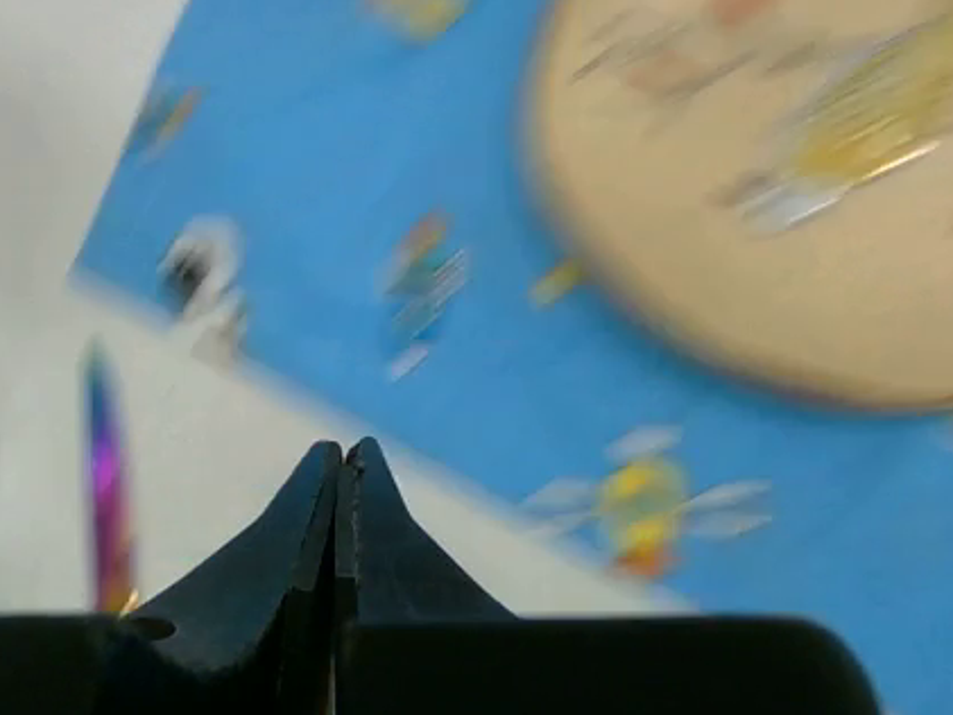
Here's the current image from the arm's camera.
Prompt: How far to the left or right of where the gripper is pointing is the plate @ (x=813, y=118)? In mm, please.
Response: right 137

Prompt: Distance from the jaw tips to the plate along the approach axis? In mm, please. Digits only.
Response: 143

